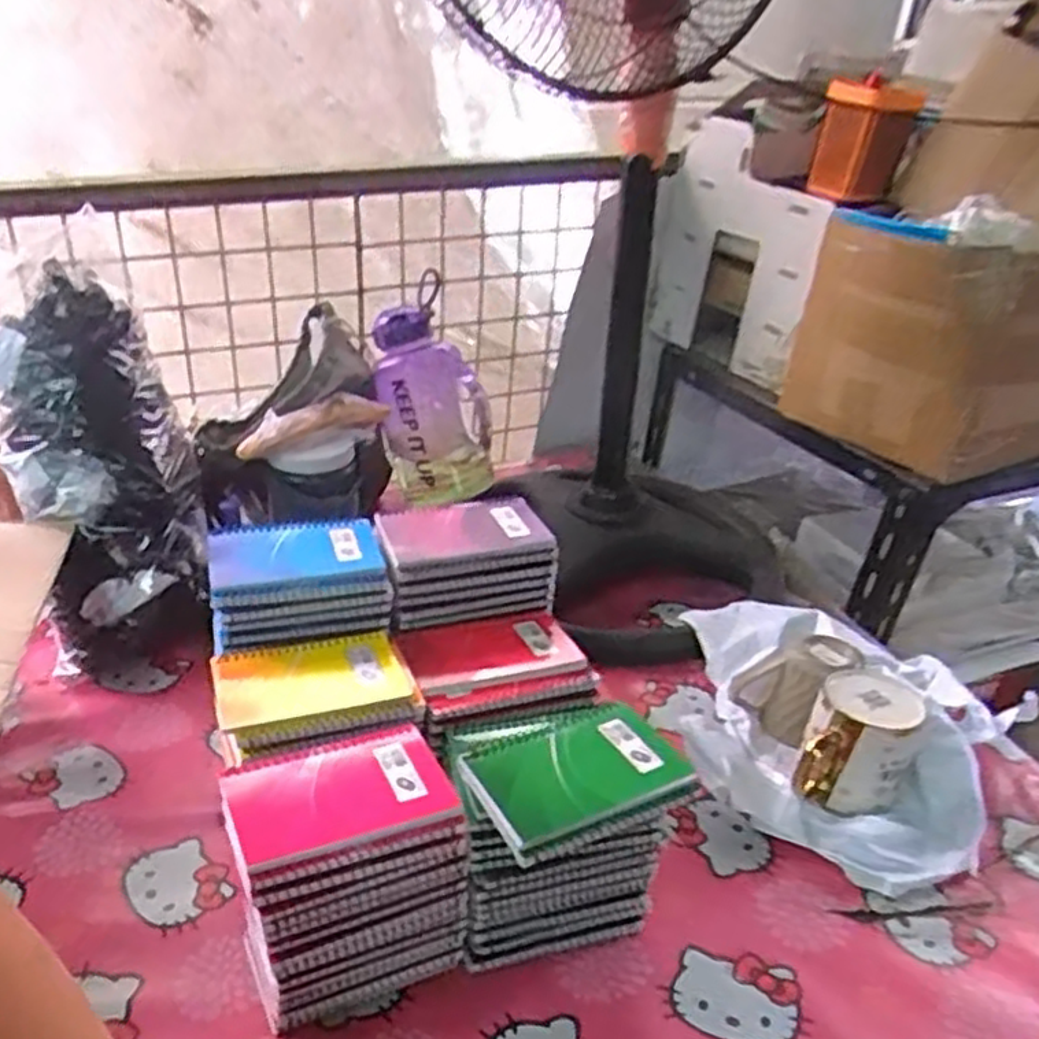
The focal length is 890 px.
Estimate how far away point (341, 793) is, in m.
0.548
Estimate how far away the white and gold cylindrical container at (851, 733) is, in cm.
74.1
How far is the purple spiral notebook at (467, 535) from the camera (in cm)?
74.0
